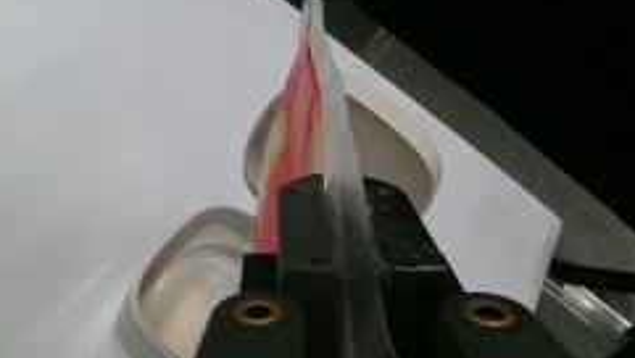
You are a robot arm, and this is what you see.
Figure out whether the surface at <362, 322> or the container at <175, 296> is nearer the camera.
surface at <362, 322>
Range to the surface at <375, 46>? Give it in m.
1.379
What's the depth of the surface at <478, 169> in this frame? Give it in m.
0.487
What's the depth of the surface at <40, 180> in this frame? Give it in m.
0.323
